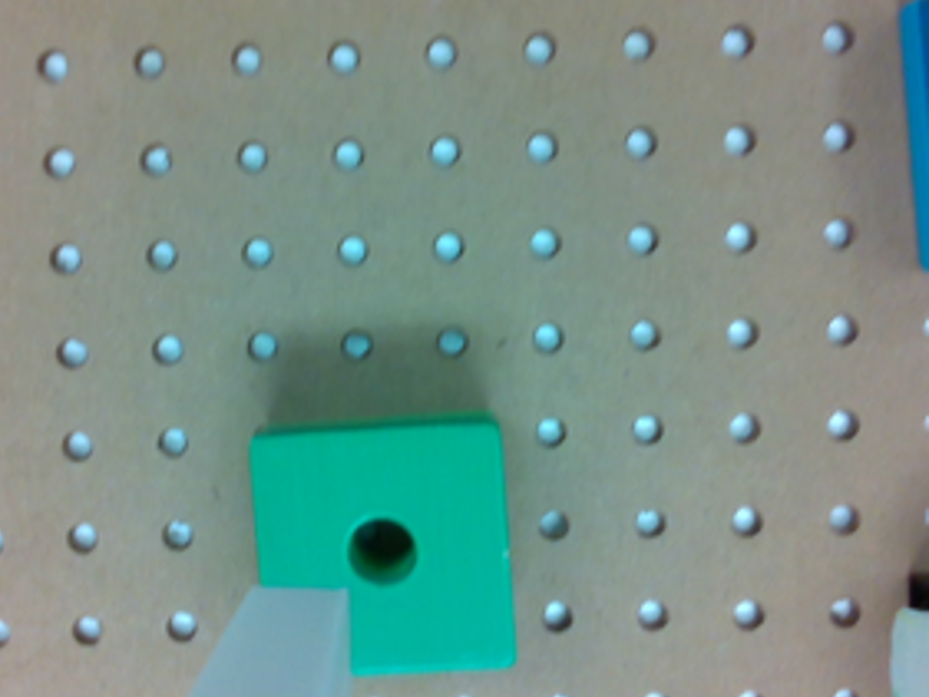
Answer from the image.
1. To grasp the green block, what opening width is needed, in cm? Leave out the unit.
5.9
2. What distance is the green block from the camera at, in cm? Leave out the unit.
24.0
